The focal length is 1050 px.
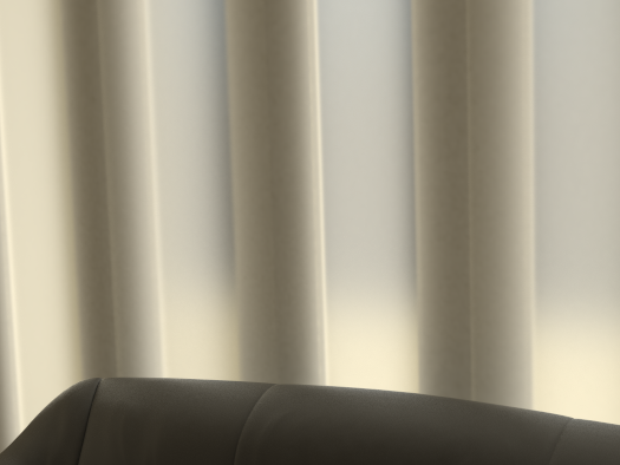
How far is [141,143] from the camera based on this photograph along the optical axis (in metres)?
2.91

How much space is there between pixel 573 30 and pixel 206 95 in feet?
3.27

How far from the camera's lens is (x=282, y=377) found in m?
2.77

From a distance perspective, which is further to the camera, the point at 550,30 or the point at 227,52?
the point at 227,52

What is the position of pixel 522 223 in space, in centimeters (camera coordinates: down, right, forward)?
(-2, 49, 239)

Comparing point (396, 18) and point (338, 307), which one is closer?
point (396, 18)

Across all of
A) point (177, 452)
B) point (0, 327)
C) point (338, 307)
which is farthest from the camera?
point (0, 327)

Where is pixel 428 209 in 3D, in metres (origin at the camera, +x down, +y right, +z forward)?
(-0.06, 0.28, 2.50)

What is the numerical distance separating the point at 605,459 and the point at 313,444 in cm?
63

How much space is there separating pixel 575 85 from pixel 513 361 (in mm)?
655

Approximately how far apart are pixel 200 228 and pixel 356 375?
1.93 feet

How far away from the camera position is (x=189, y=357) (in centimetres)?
292

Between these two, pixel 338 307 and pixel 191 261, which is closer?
pixel 338 307

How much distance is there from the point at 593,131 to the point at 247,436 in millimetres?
1033

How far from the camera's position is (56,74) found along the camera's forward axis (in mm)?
3036

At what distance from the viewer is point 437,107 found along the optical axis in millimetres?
2458

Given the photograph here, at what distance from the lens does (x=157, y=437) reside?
251cm

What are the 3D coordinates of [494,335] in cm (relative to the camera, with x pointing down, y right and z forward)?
(24, 43, 246)

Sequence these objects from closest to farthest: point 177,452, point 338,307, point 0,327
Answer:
point 177,452, point 338,307, point 0,327

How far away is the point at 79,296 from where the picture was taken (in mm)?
3092

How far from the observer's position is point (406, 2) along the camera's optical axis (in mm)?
2466

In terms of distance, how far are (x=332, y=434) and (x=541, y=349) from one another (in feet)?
1.72

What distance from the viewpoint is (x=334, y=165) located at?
261cm
